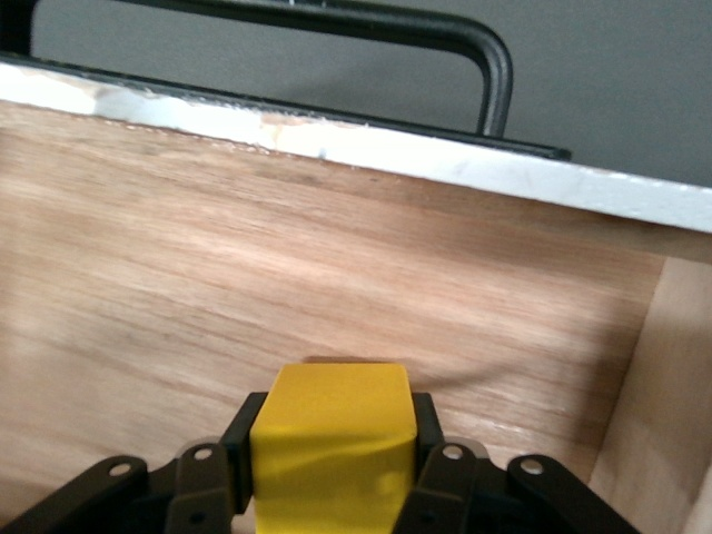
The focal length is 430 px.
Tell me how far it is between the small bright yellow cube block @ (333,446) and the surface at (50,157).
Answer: 6.1 inches
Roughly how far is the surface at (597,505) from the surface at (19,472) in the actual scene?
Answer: 10.3 inches
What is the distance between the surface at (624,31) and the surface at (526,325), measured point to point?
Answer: 6.9 inches
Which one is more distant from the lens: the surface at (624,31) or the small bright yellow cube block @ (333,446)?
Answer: The surface at (624,31)
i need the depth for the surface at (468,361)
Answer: 6.9 inches
